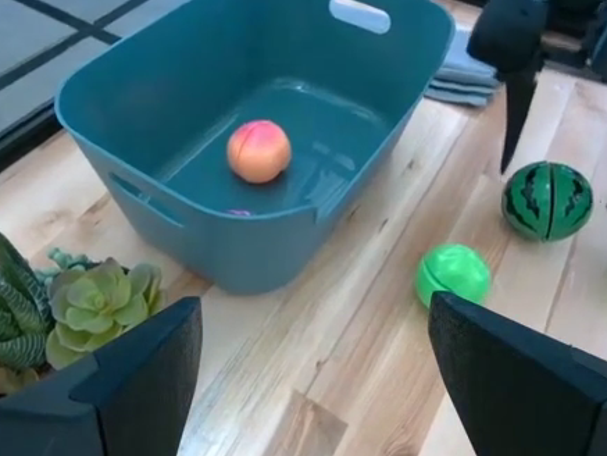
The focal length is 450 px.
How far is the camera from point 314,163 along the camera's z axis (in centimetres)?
41.8

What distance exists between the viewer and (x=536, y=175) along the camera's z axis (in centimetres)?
35.7

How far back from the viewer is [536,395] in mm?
71

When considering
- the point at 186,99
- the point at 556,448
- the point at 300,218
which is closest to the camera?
the point at 556,448

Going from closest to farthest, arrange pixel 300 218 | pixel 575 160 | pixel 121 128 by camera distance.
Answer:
pixel 300 218, pixel 121 128, pixel 575 160

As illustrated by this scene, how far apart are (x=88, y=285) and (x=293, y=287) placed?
0.497 feet

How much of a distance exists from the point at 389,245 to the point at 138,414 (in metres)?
0.321

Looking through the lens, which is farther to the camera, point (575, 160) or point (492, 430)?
point (575, 160)

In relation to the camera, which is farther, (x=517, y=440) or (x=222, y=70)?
(x=222, y=70)

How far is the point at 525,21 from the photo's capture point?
12.40 inches

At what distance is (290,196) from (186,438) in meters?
0.208

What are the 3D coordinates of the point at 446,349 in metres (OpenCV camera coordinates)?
(0.031, 0.026, 0.099)

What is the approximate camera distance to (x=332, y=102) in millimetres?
470

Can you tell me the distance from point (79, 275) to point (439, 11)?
32.8 cm

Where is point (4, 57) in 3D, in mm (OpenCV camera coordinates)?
(-1206, -688, 1732)

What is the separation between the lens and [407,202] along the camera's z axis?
403 millimetres

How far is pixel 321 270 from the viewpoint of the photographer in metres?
0.352

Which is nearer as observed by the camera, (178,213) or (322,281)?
(178,213)

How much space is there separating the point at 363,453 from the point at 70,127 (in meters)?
0.273

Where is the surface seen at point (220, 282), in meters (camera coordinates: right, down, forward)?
(-0.061, 0.040, 0.321)

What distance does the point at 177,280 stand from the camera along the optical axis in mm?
336

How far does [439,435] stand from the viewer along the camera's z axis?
0.941 feet

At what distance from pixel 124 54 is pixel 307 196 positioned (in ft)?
0.596
